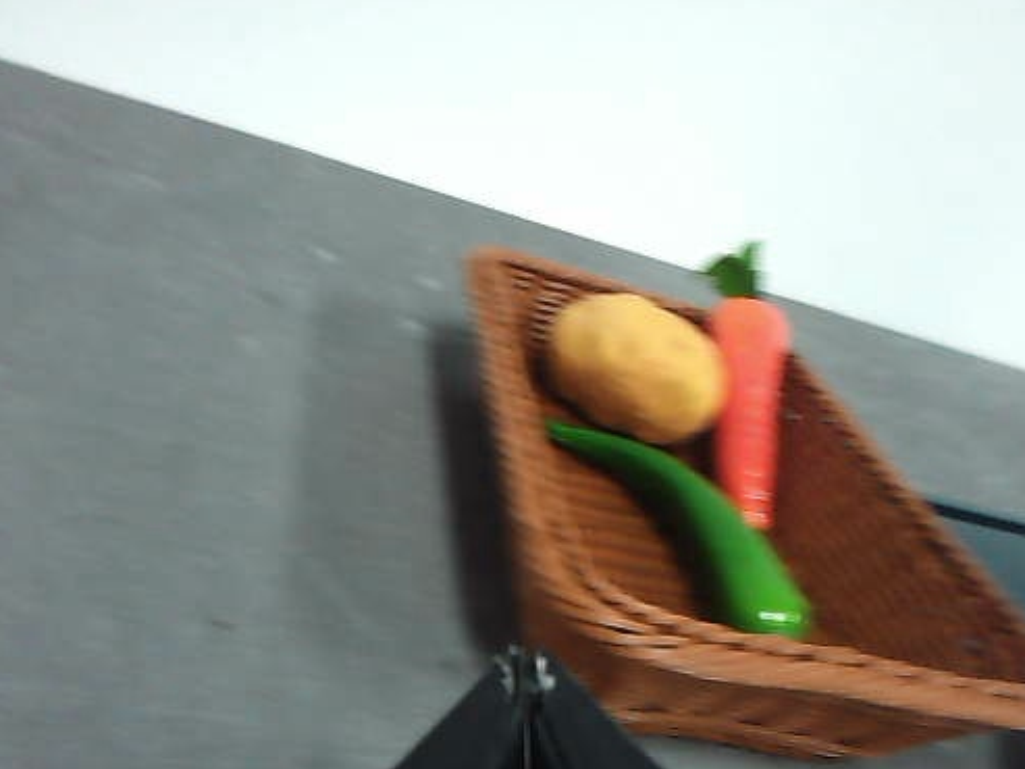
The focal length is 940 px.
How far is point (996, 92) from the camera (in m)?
0.791
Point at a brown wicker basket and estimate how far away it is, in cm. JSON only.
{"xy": [886, 678], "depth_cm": 27.8}
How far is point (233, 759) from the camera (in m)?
0.253
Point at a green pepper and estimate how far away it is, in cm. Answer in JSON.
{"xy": [699, 528], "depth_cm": 37.9}
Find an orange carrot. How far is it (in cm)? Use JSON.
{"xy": [749, 402], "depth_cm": 46.0}
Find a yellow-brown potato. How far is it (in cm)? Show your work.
Pixel: (633, 364)
Edge pixels: (551, 326), (720, 411)
Size in pixels = sqrt((720 - 551)^2 + (411 - 326)^2) = 189 px
True size ≈ 9.3 cm
Distance = focal length * true size / size in pixels = 940 * 9.3 / 189 = 46.3 cm
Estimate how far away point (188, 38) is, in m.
0.660
